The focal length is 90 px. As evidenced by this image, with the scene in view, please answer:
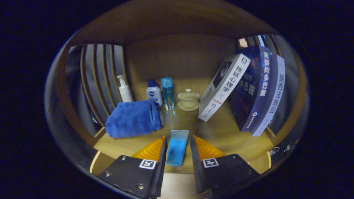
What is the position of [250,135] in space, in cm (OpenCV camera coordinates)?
(19.3, 10.0, 17.3)

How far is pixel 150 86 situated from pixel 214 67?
25.8 centimetres

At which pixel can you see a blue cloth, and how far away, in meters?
(133,118), 0.189 meters

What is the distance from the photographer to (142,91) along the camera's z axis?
386mm

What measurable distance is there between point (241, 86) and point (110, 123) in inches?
14.70

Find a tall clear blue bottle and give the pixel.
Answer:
(167, 93)

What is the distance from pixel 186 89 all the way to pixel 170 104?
97mm

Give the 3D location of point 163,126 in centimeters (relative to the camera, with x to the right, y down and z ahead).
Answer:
(-4.7, 7.9, 25.1)

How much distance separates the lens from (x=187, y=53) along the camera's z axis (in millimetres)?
291

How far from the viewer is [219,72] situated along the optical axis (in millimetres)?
263

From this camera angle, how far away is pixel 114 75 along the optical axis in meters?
0.274

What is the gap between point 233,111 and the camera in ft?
0.923

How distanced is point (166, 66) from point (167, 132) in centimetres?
27.0

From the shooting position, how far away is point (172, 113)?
31.3 centimetres

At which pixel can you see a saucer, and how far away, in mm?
[190, 109], 305 mm

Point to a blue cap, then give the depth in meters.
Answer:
(151, 83), 0.317 meters

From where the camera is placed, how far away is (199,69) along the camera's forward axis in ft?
1.039

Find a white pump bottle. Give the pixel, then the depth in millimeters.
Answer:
(124, 90), 329 millimeters

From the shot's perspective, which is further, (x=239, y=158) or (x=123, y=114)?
(x=123, y=114)

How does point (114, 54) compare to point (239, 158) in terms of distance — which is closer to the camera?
point (239, 158)

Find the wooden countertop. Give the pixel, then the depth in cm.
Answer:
[221,132], 21.0 cm

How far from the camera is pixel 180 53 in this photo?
0.292 m

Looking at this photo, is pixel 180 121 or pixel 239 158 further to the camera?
pixel 180 121
